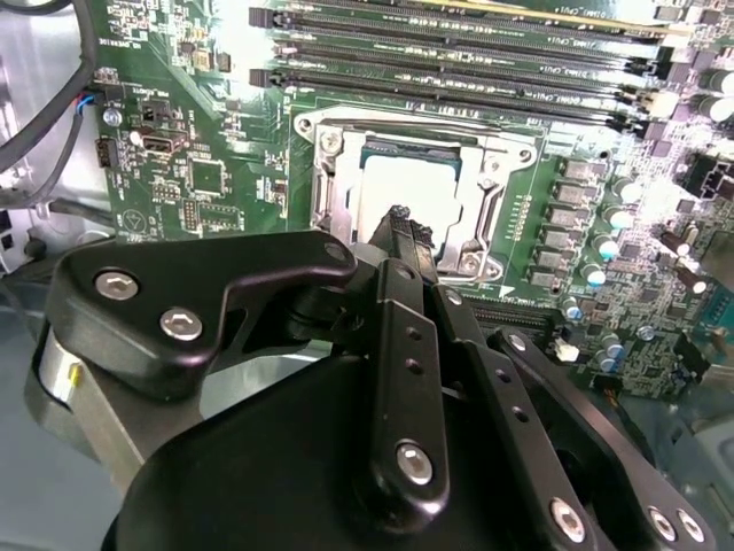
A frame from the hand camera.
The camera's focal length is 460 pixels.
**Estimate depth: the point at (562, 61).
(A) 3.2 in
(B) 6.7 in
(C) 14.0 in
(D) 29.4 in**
B

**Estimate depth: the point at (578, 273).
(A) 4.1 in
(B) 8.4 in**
B

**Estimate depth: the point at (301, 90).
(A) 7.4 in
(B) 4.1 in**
A

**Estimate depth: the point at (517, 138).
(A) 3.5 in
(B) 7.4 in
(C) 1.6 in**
B

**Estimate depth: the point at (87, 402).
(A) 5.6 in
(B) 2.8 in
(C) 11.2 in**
B

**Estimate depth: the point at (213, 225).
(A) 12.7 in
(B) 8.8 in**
B

